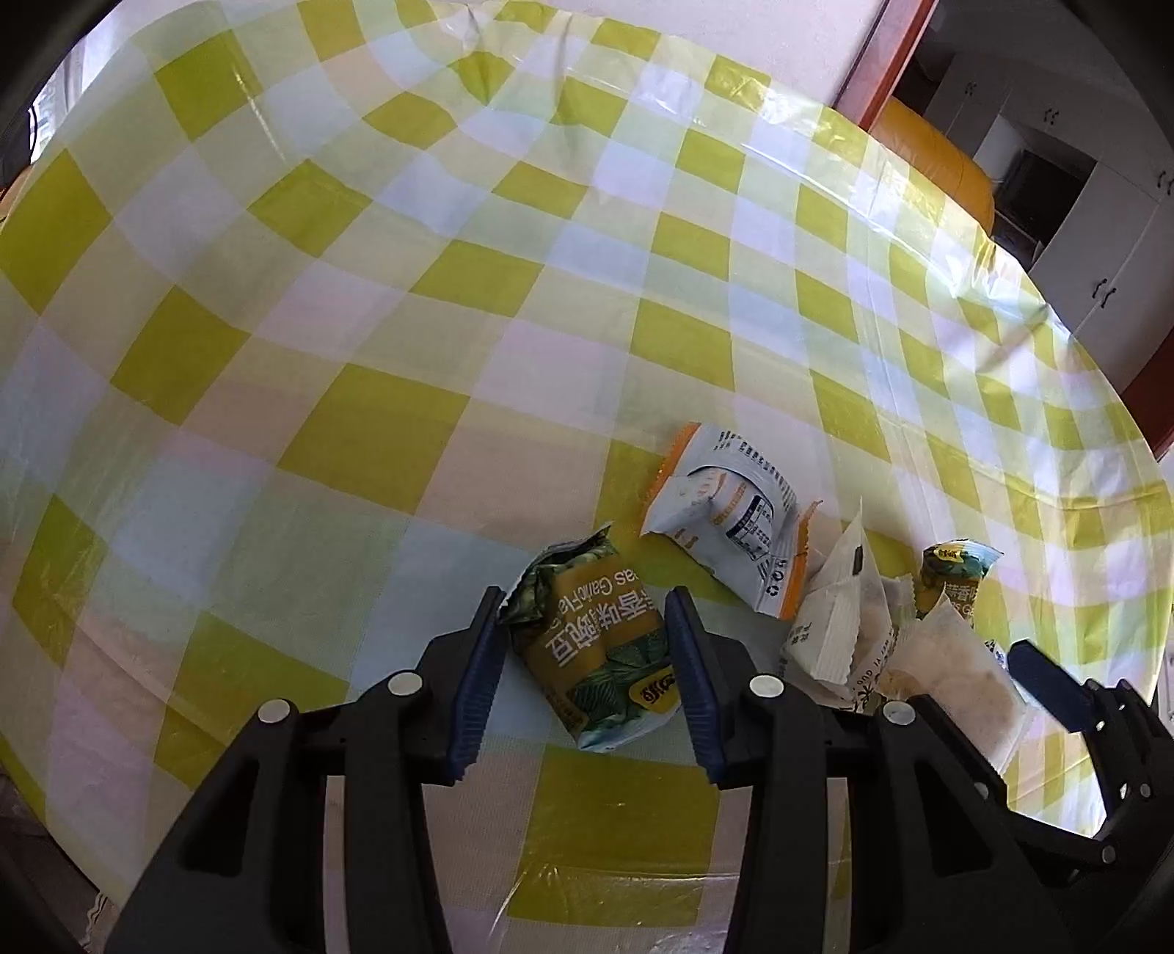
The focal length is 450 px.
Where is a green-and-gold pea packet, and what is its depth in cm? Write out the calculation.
Location: (599, 646)
Edges: (533, 678), (656, 606)
Apparent size = sqrt((656 - 533)^2 + (678 - 606)^2) = 143 px
True size: about 3.5 cm
Depth = focal length * true size / apparent size = 450 * 3.5 / 143 = 11.0 cm
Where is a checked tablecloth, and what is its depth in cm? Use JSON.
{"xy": [367, 294], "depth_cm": 18.4}
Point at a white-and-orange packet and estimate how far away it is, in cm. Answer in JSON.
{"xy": [731, 514], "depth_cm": 13.4}
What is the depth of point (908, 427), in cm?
25.6
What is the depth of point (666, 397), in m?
0.198
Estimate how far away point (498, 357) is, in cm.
18.4
